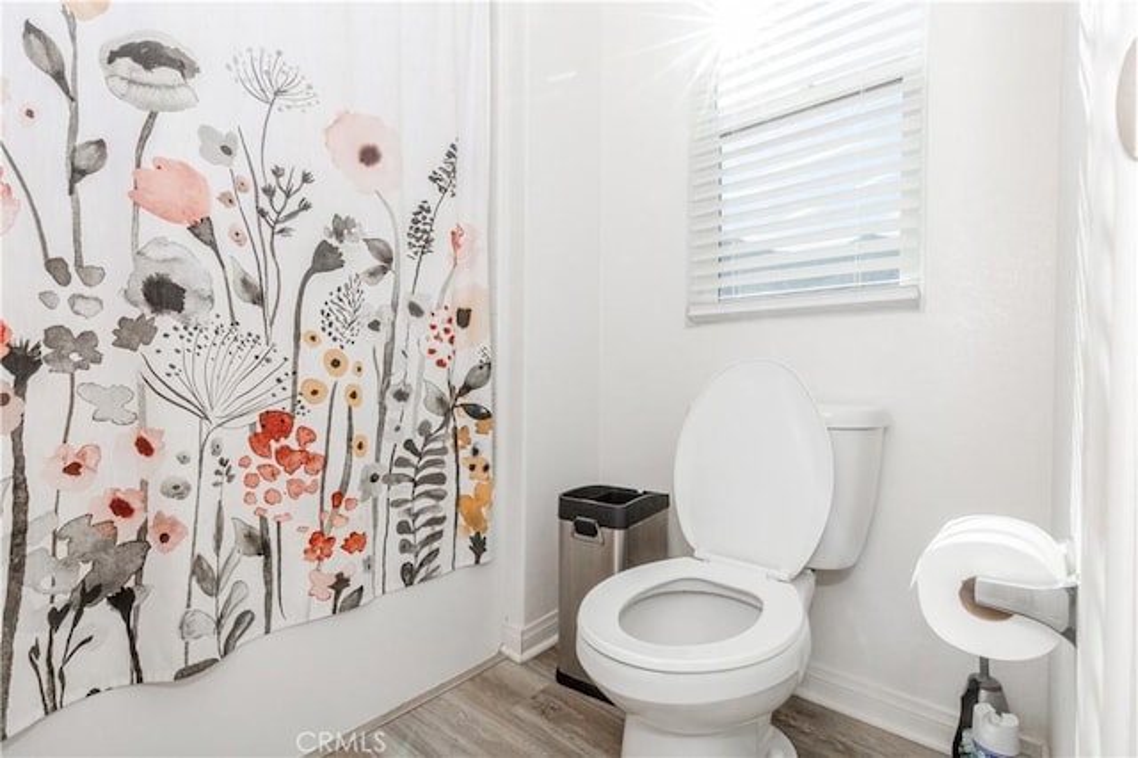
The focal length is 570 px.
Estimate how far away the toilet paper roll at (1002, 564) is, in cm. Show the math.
Endpoints: (912, 579), (1064, 579)
Actual size: about 11.4 cm
Size in the image = 1064 - 912 = 152 px
Depth = focal length * actual size / size in the image = 570 * 11.4 / 152 = 42.8 cm
